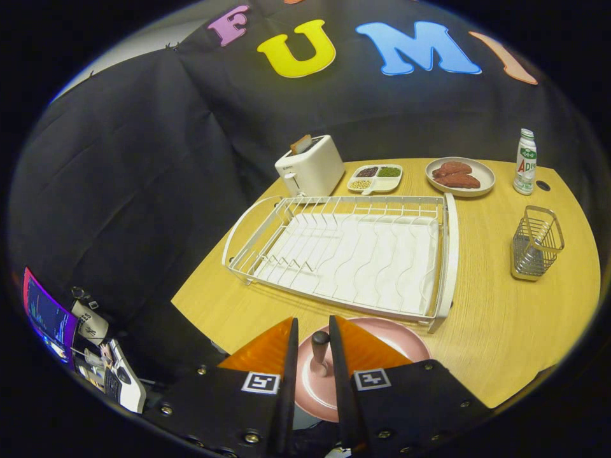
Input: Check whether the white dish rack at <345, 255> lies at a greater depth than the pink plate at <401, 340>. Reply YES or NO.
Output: YES.
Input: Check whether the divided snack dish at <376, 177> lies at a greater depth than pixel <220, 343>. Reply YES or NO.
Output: YES.
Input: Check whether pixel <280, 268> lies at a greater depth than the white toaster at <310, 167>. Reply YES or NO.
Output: NO.
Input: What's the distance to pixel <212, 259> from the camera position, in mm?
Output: 607 mm or so.
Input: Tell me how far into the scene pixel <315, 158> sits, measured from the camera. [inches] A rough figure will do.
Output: Maybe 21 in.
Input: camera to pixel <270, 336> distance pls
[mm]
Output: I'd say 111 mm.
